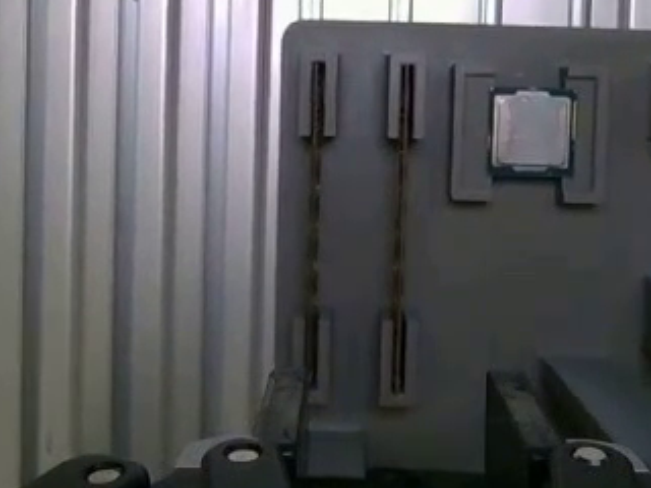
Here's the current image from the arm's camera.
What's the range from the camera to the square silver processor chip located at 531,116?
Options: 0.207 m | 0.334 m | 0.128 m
0.334 m

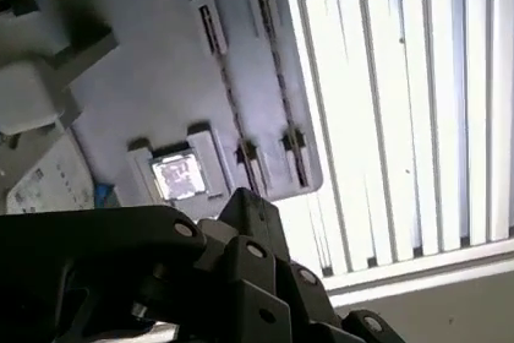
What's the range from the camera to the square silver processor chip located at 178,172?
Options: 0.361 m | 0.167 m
0.361 m

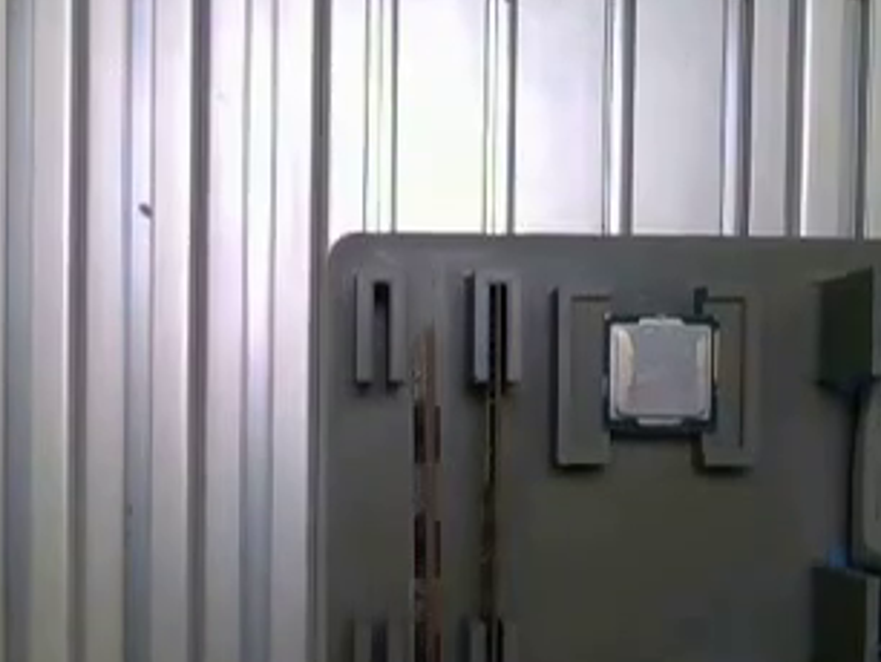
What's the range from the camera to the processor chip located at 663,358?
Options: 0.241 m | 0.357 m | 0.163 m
0.357 m

